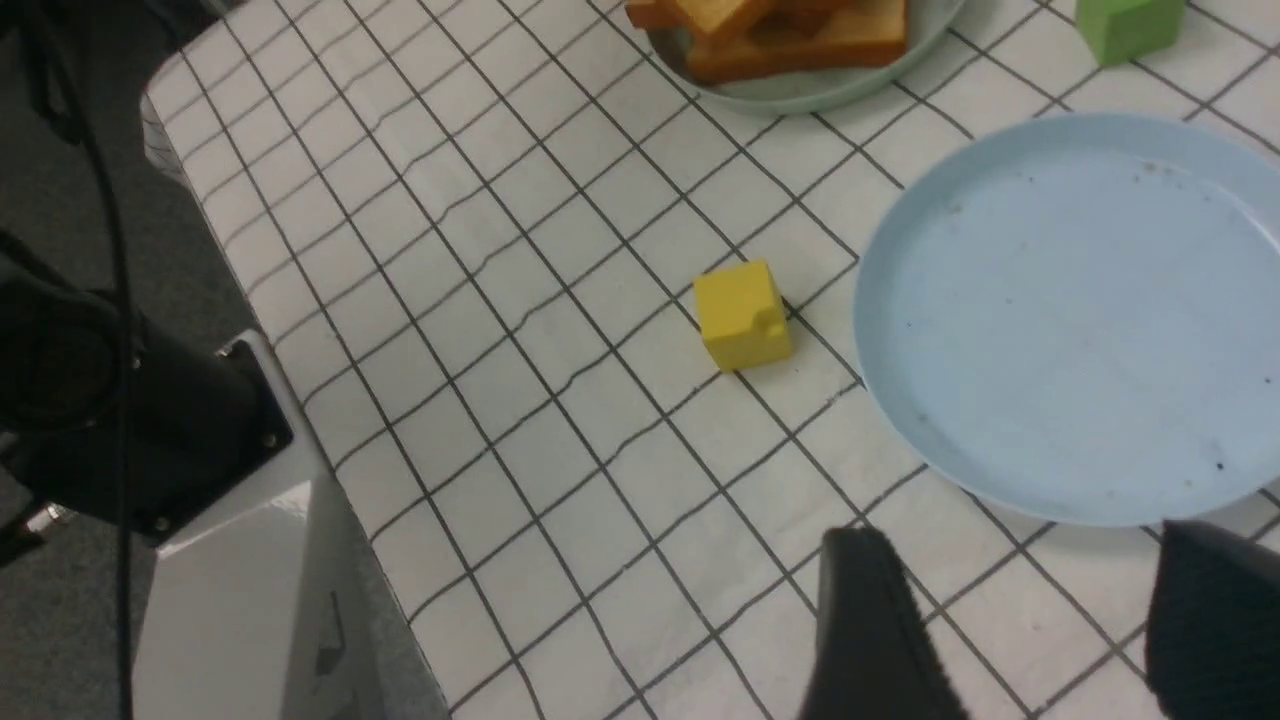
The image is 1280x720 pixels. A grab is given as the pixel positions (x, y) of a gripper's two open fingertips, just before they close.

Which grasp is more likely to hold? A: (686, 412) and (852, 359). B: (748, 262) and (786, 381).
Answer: B

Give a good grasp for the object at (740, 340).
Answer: [[690, 342], [807, 310]]

